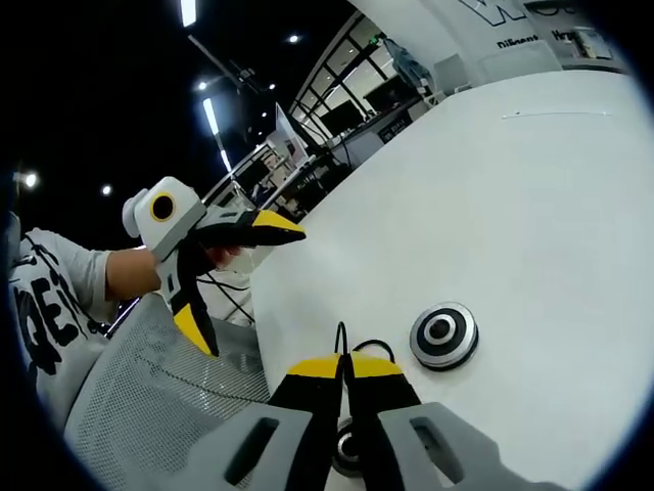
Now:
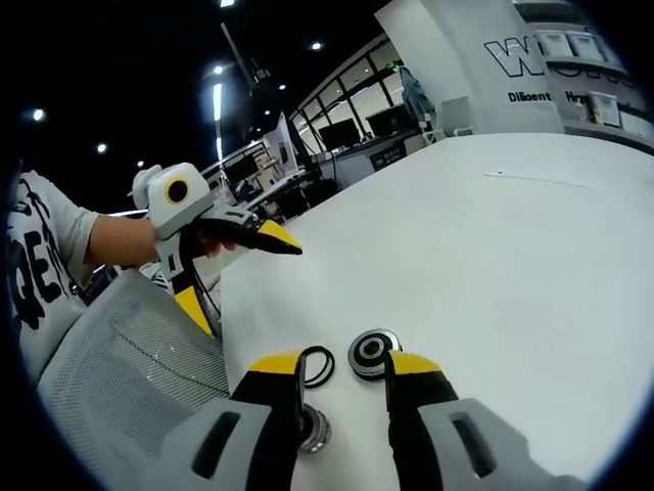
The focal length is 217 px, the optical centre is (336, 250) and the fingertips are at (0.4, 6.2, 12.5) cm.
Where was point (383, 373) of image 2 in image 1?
[458, 361]
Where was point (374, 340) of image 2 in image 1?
[441, 318]
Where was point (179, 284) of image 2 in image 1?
[178, 304]
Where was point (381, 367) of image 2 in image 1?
[456, 354]
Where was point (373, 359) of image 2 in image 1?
[443, 344]
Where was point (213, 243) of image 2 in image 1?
[218, 253]
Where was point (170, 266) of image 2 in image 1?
[169, 287]
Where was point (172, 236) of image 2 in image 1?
[169, 255]
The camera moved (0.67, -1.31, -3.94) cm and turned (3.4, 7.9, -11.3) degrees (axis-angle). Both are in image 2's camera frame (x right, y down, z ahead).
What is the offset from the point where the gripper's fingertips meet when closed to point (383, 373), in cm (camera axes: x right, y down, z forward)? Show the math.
Match in image 1: (458, 361)
Lens distortion: too large to triangulate
Depth ~ 13.8 cm
Right of the camera ~ 3.4 cm
Down from the camera ~ 9.0 cm
Offset = (right, down, depth) - fingertips = (3.4, 9.0, 13.8) - (0.4, 6.2, 12.5) = (3.0, 2.8, 1.3) cm
Would the fingertips close on that exact spot? no
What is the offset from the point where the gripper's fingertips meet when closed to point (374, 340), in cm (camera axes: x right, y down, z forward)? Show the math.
Match in image 1: (441, 318)
Lens distortion: too large to triangulate
Depth ~ 15.8 cm
Right of the camera ~ 3.0 cm
Down from the camera ~ 7.0 cm
Offset = (right, down, depth) - fingertips = (3.0, 7.0, 15.8) - (0.4, 6.2, 12.5) = (2.6, 0.8, 3.3) cm
Would the fingertips close on that exact spot? no
